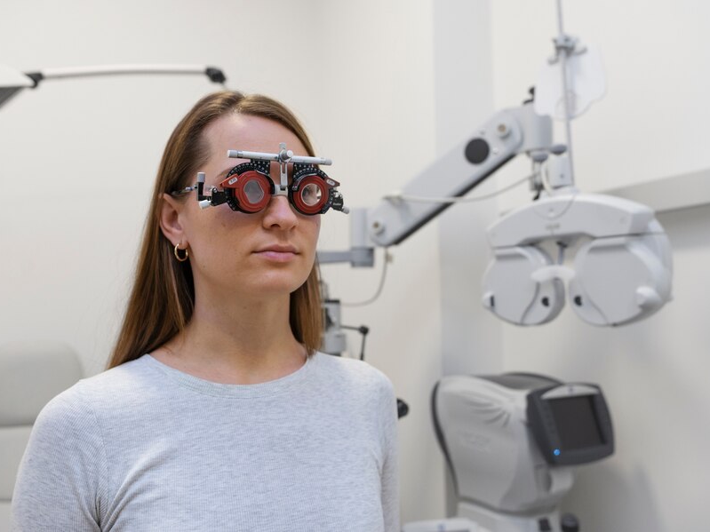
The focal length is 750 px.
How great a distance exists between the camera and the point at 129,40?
2.89 m

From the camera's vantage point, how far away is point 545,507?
1.84 metres

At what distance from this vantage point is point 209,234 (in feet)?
2.72

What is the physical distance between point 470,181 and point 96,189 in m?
1.51

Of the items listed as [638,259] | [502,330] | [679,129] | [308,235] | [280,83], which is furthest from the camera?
[280,83]

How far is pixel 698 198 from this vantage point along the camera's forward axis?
1689mm

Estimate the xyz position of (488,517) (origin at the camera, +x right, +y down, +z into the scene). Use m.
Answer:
(0.34, 0.63, 1.88)

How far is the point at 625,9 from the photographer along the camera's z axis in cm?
199

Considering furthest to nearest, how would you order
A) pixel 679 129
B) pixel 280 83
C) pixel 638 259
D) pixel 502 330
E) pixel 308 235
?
pixel 280 83 → pixel 502 330 → pixel 679 129 → pixel 638 259 → pixel 308 235

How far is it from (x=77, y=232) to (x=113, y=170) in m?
0.27

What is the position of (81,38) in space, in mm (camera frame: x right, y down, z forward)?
(-1030, -856, 2799)

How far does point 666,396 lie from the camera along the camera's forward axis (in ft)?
5.99

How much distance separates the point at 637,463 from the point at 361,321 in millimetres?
1282

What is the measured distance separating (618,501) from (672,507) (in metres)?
0.17

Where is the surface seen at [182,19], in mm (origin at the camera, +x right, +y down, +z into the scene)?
(-690, -989, 2981)

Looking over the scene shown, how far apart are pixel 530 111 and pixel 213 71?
3.36 feet

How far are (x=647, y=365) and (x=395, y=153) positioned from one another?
119cm

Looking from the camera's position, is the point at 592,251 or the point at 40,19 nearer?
the point at 592,251

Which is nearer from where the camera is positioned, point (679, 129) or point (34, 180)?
point (679, 129)

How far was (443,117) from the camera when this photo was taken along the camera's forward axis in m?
2.43

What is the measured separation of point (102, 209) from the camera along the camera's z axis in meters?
2.79

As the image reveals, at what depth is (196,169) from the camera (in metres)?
0.87

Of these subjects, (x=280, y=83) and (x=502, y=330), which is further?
(x=280, y=83)
